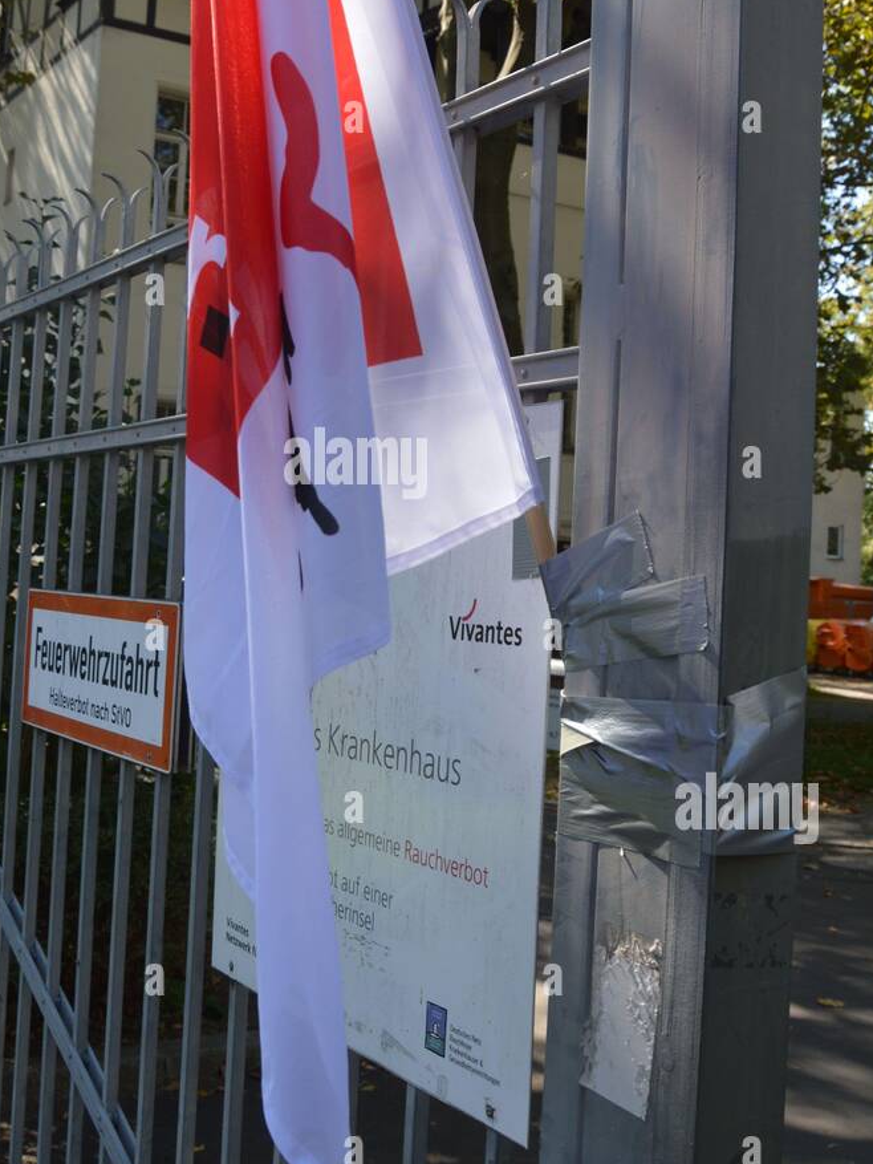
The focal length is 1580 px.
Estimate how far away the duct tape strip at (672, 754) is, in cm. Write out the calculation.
Opposite edges: (559, 765), (804, 765)
Actual span ≈ 26.2 cm
Span in pixels = 804 − 559 = 245 px
Depth = focal length × actual span ÷ span in pixels = 1580 × 26.2 ÷ 245 = 169.0 cm
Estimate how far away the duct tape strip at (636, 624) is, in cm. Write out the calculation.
Opposite edges: (562, 633), (709, 615)
Actual span ≈ 16.6 cm
Span in pixels = √((709 − 562)² + (633 − 615)²) = 148 px
Depth = focal length × actual span ÷ span in pixels = 1580 × 16.6 ÷ 148 = 177.2 cm
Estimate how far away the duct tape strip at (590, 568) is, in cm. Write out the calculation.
Opposite edges: (546, 600), (649, 546)
Actual span ≈ 13.5 cm
Span in pixels = √((649 − 546)² + (600 − 546)²) = 116 px
Depth = focal length × actual span ÷ span in pixels = 1580 × 13.5 ÷ 116 = 183.9 cm
